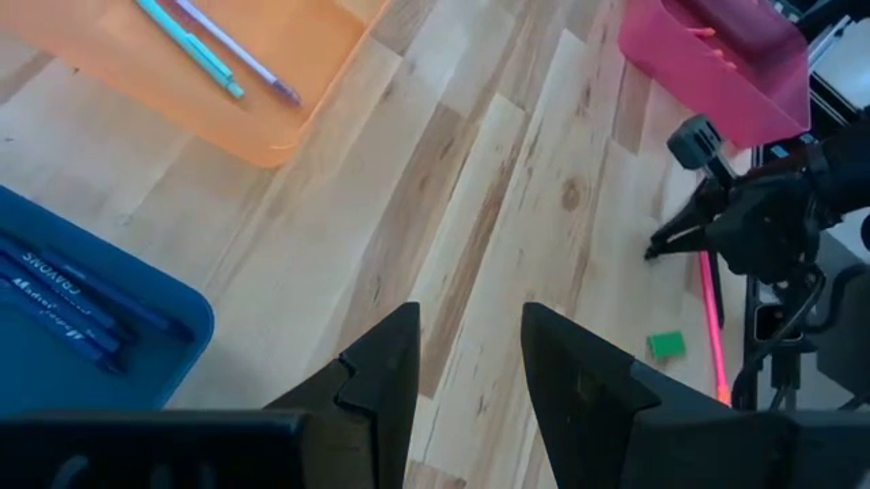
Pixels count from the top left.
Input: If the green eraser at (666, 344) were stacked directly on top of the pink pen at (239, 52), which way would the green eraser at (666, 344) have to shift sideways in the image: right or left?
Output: left
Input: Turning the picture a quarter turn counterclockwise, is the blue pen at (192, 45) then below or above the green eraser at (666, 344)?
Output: below
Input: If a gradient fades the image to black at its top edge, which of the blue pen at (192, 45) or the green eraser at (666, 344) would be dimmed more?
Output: the blue pen
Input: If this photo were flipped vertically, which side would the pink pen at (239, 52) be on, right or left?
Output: left
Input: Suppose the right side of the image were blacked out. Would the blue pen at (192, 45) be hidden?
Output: no
